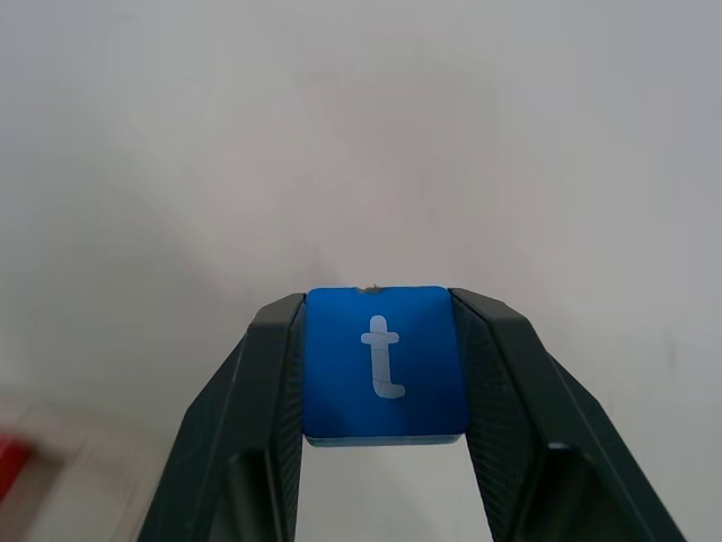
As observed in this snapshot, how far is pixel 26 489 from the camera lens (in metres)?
0.12

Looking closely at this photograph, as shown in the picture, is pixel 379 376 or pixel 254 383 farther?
pixel 379 376

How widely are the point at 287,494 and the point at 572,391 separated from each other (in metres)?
0.04

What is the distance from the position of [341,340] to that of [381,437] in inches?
0.84

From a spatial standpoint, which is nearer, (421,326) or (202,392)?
(202,392)

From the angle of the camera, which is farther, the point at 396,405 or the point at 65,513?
the point at 65,513

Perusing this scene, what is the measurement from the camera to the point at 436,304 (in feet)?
0.33

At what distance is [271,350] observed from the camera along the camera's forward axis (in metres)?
0.07

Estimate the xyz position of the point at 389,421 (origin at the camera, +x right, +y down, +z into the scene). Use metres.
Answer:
(0.007, 0.029, 0.084)

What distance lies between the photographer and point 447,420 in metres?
0.08

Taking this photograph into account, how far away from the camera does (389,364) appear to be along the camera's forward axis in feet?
0.30

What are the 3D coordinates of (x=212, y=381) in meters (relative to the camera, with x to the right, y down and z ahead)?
(-0.022, 0.017, 0.068)

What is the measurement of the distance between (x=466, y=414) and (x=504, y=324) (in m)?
0.02

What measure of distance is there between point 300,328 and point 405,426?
2.8cm

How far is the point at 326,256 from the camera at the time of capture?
164 millimetres

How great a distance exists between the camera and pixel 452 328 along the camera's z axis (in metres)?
0.10

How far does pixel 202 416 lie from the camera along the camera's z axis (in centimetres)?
6.3

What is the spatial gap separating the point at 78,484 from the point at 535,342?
12.7 centimetres

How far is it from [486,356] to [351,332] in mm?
31

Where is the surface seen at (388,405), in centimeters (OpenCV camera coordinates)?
(0.6, 2.6, 8.6)

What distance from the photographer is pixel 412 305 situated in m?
0.10
